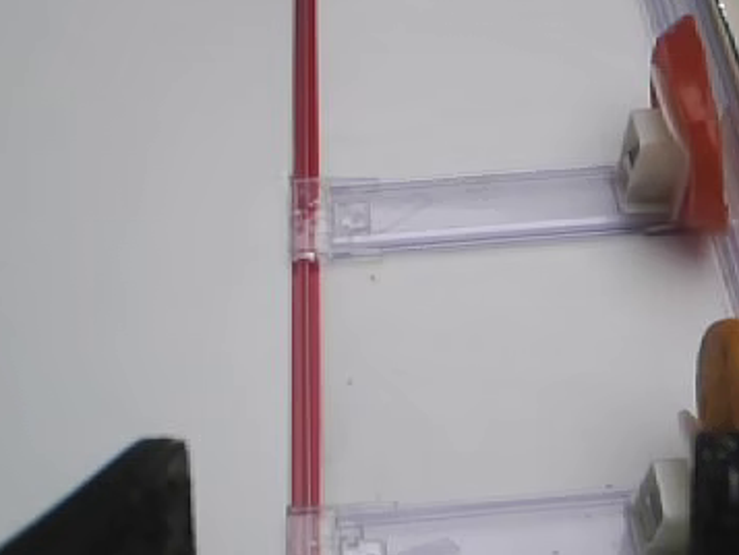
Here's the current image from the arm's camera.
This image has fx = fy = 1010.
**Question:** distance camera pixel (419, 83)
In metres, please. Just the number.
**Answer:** 0.449

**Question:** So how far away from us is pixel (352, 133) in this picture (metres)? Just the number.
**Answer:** 0.436

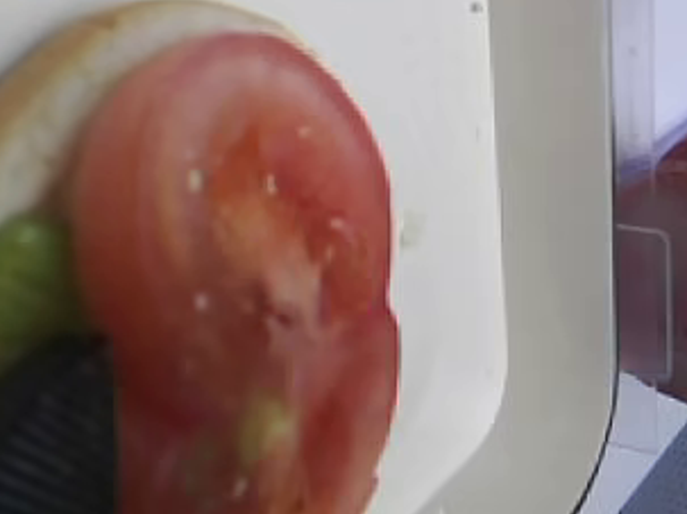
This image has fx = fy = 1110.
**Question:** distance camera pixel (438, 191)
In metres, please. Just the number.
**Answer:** 0.229

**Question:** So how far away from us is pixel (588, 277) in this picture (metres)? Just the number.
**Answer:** 0.252

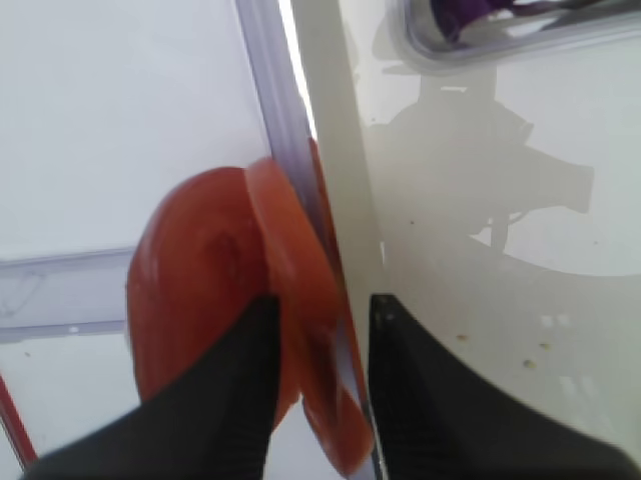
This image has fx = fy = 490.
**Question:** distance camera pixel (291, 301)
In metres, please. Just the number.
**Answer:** 0.108

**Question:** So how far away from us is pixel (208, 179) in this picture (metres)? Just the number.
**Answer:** 0.123

